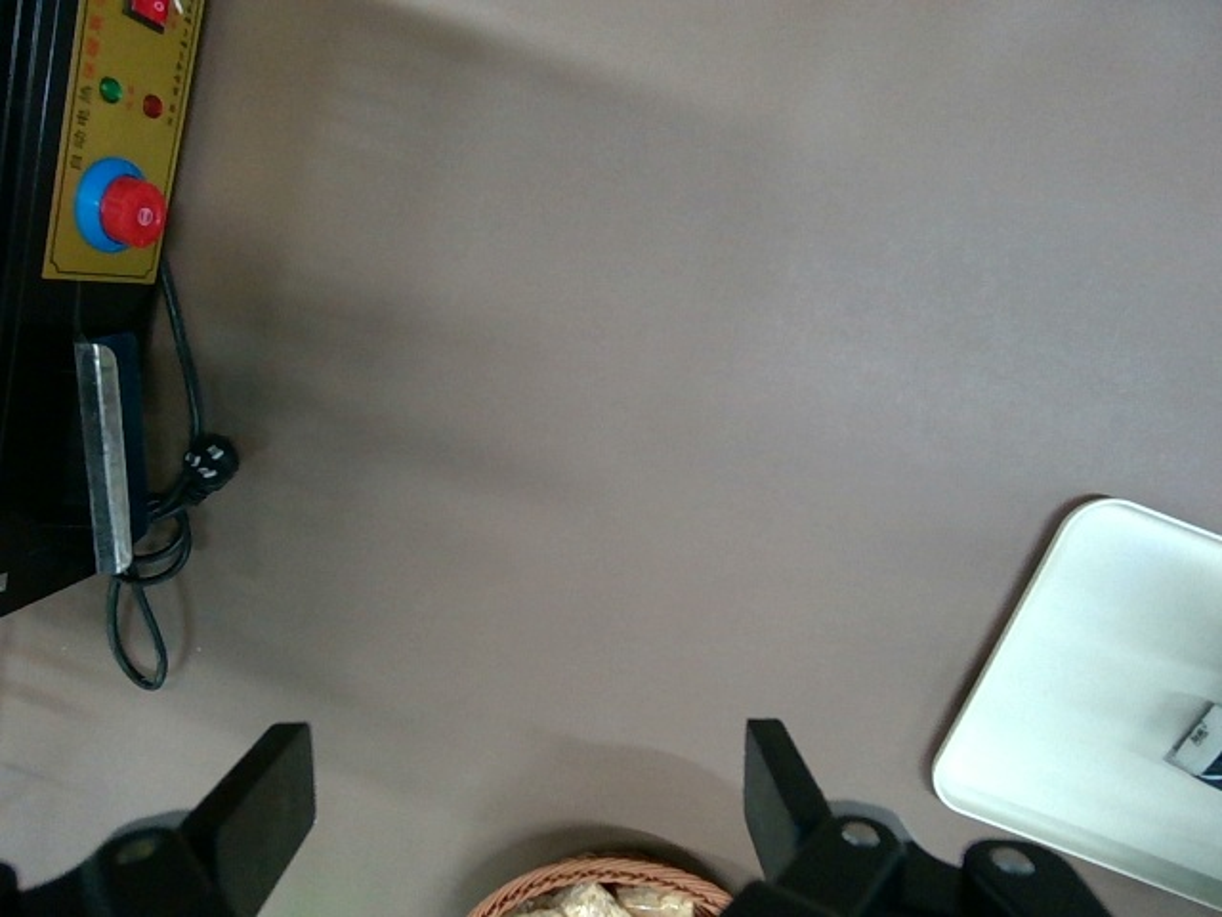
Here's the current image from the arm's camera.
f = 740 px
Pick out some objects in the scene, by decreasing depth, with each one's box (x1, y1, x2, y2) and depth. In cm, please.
- brown wicker basket: [468, 854, 731, 917], 54.1 cm
- white tray: [934, 499, 1222, 907], 52.1 cm
- black yellow control box: [42, 0, 204, 283], 42.2 cm

